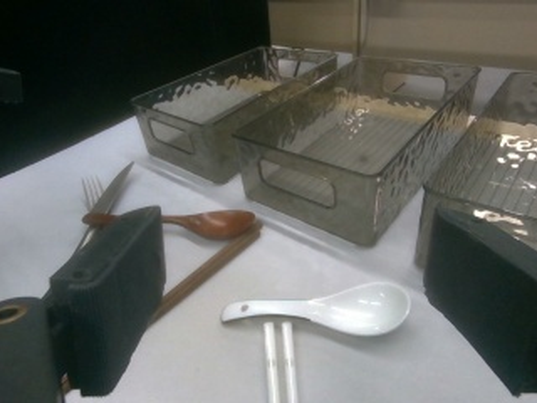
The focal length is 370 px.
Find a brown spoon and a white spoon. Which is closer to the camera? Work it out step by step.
Brown spoon: at (224, 224), depth ≈ 33.8 cm
White spoon: at (364, 311), depth ≈ 25.3 cm
Compare the depths: 25.3 < 33.8
Closer: white spoon
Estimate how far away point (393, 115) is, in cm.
49.6
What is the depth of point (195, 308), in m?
0.289
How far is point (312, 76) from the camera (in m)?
0.483
